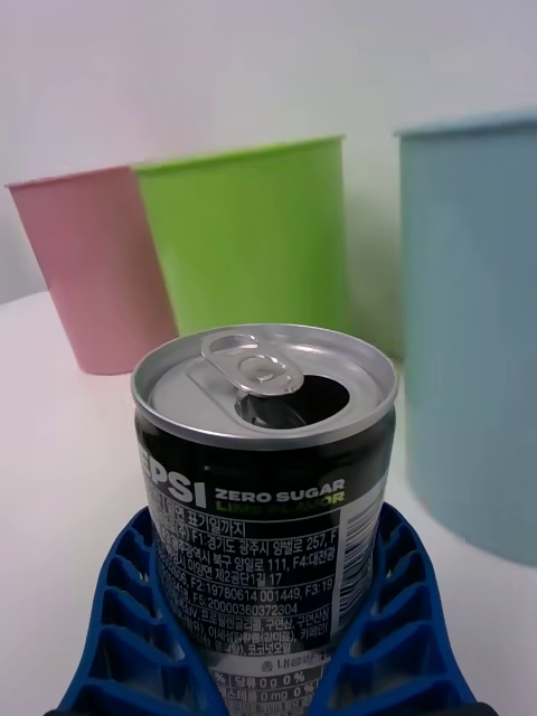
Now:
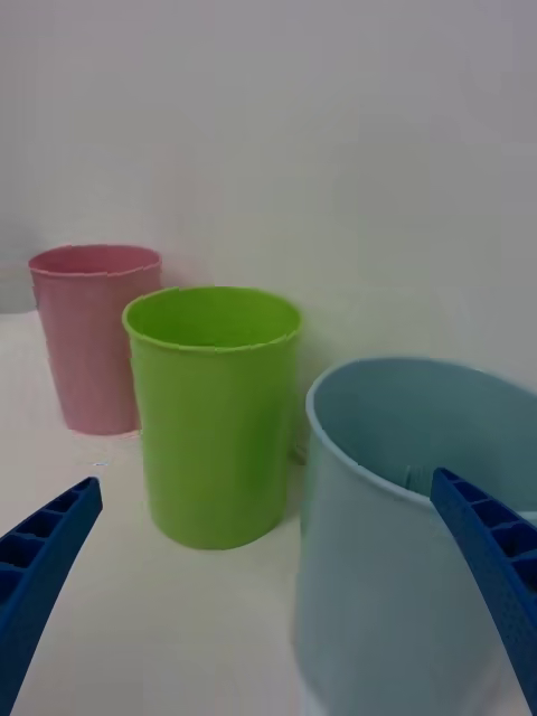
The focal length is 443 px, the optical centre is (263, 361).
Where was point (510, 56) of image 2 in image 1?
out of view
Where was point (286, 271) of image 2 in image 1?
[297, 126]
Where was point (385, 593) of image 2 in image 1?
out of view
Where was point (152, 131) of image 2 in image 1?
[110, 29]
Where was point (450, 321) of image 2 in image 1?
[512, 95]
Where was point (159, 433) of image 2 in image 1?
[200, 303]
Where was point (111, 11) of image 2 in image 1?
out of view
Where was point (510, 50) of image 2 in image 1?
out of view
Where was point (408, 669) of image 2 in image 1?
out of view
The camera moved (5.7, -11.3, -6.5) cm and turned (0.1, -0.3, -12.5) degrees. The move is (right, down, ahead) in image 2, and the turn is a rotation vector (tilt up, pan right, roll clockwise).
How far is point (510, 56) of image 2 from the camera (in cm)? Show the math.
In image 1: out of view, so can't triangulate
Depth by eye ~ 29.7 cm
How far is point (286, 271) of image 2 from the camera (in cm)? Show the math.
In image 1: (297, 126)
Lens distortion: small
Corrected for the turn = (297, 126) rotated by (-0.1, 0.3, 12.5) degrees = (349, 140)
Disparity in y = 140 - 271 = -131 px
Pixels from centre = 140 - 361 = -221 px
Depth = (focal length * move down - pixels from centre * move ahead) / disparity = (443 * (-11.3) - (-221) * (-6.5)) / (-131) = (-5005.9 - 1436.5) / (-131) = -6442.4 / (-131) = 49.2 cm
